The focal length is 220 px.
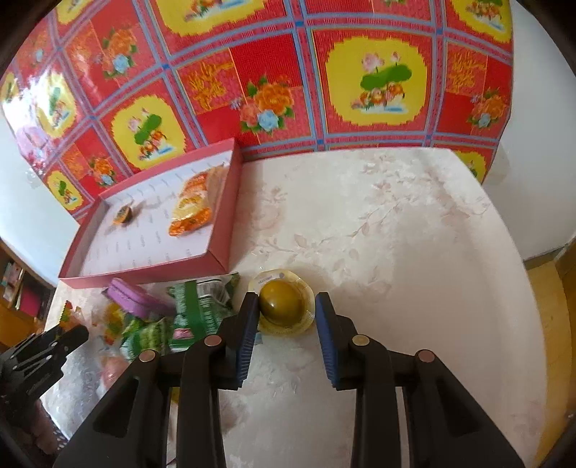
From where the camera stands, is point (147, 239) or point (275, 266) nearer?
point (275, 266)

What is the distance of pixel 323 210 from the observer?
0.192 metres

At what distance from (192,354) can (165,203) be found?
9.42 inches

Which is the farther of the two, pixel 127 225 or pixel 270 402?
pixel 127 225

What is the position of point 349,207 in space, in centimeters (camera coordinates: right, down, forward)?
(5.2, -3.0, 18.7)

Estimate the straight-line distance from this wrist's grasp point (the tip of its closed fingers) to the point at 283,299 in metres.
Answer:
0.014

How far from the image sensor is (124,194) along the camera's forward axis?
287mm

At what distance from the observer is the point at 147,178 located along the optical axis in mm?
275

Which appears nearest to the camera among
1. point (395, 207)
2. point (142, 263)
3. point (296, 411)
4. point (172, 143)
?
point (296, 411)

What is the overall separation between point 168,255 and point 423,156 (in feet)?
1.000

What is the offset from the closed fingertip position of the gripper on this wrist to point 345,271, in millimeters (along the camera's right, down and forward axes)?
(39, -15, 23)

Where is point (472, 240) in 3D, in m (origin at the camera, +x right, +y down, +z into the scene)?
(0.156, -0.001, 0.139)

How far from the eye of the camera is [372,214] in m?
0.176

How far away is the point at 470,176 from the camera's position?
0.168 m

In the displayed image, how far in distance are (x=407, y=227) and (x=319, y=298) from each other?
0.102 meters

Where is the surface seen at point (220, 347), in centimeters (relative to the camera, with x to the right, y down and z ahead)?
(-2.6, 4.0, 7.3)

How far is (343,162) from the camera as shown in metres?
0.227

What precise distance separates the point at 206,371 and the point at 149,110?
0.288m

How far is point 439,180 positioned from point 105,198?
1.615 feet

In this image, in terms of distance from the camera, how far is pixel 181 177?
10.86 inches

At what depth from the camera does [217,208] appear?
0.170 meters

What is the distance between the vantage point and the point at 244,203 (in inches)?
8.65

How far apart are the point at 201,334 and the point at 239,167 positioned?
0.626 feet

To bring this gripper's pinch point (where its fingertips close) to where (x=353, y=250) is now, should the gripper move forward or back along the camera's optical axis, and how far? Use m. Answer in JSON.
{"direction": "forward", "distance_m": 0.032}

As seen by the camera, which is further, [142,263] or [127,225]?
[127,225]

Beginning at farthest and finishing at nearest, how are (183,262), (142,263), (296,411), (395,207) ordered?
1. (142,263)
2. (395,207)
3. (183,262)
4. (296,411)

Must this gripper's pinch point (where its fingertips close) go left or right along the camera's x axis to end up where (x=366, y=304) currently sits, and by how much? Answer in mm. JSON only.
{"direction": "right", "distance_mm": 50}
